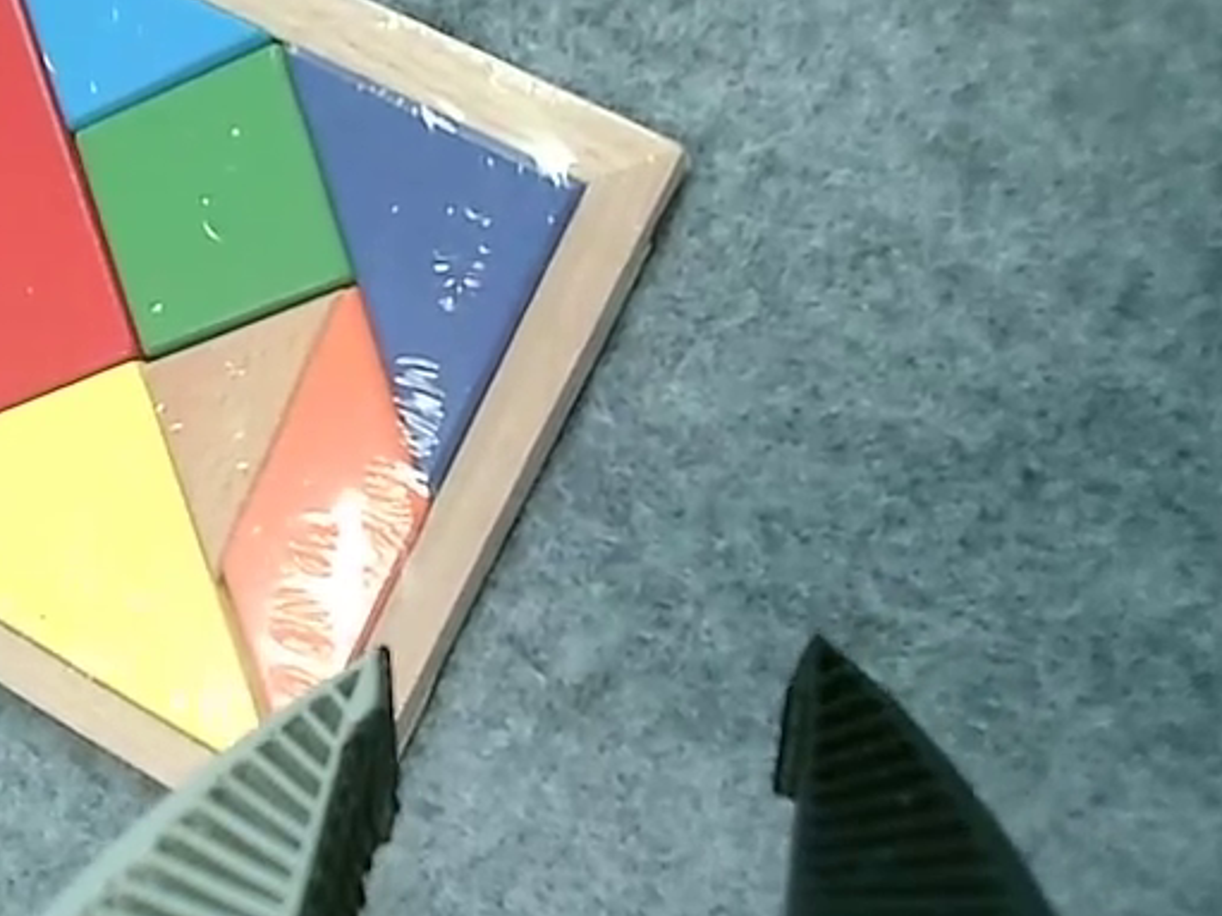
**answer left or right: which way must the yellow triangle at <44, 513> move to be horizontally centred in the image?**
Right.

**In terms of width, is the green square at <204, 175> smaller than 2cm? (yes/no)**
No.

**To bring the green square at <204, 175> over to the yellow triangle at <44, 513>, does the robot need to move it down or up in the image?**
Down.

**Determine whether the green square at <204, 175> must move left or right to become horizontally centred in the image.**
Right.

